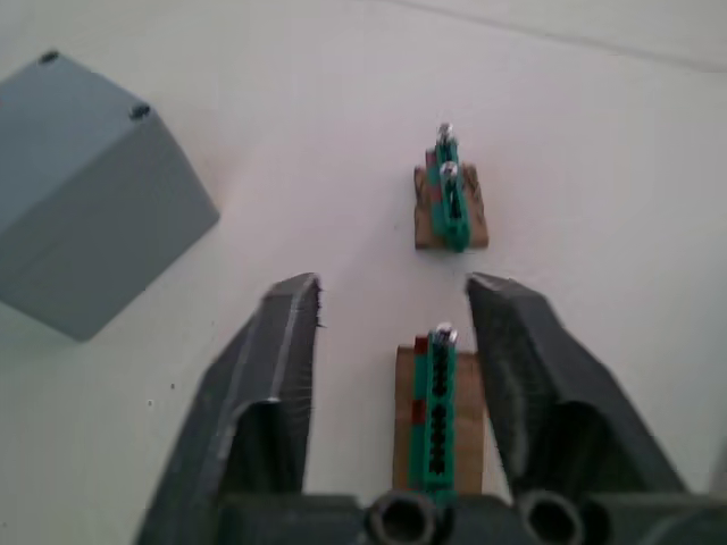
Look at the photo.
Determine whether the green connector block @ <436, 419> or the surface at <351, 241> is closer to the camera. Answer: The green connector block @ <436, 419>
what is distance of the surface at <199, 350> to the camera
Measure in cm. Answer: Approx. 15.5 centimetres
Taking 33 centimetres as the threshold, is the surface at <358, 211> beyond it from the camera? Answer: No
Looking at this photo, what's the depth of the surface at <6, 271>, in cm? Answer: Approx. 12.8 centimetres
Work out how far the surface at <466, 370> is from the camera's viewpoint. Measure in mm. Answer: Approx. 132 millimetres
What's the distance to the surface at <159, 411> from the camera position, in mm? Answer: Approx. 145 millimetres
